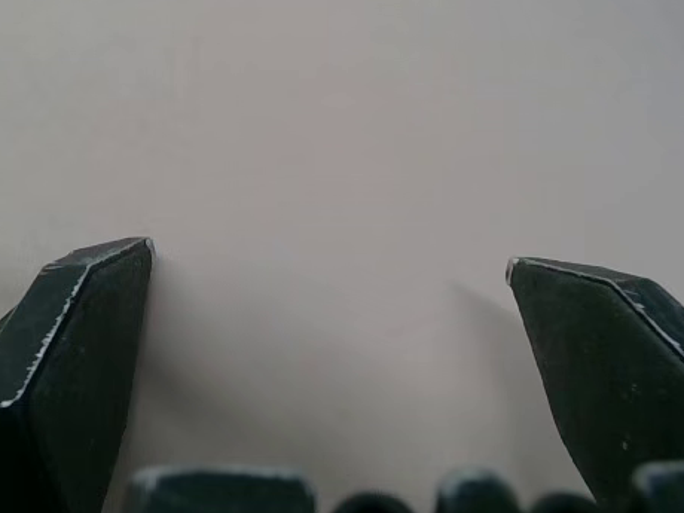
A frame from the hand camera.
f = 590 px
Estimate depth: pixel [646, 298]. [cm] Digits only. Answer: 7.5
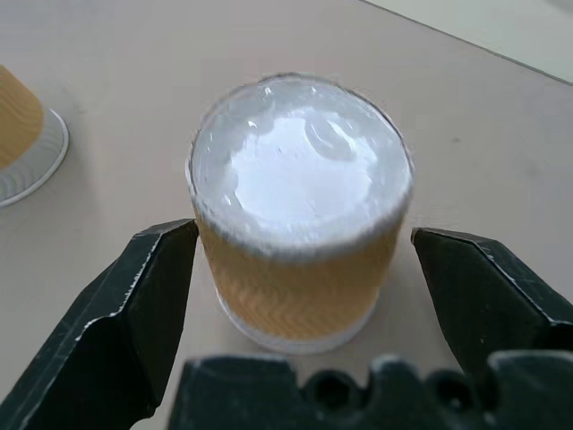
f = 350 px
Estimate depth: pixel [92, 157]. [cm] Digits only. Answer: 19.6
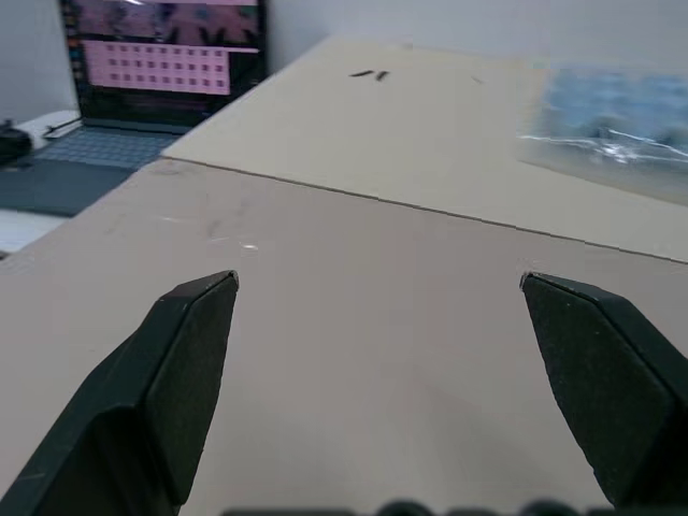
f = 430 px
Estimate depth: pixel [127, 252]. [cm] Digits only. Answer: 24.0
